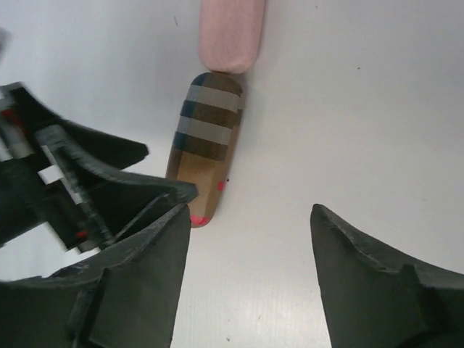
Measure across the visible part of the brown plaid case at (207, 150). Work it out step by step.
Real size ≈ 6.1 cm
Opposite edges: (172, 142), (232, 156)
Size in the image = sqrt((232 - 172)^2 + (156 - 142)^2) = 62 px
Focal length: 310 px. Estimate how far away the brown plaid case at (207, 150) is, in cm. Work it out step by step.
Depth = focal length * real size / size in the image = 310 * 6.1 / 62 = 30.5 cm
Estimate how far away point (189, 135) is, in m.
0.30
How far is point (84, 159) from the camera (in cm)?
16.9
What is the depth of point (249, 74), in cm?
32.1
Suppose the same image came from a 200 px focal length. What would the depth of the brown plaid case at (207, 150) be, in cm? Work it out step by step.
Depth = focal length * real size / size in the image = 200 * 6.1 / 62 = 19.7 cm
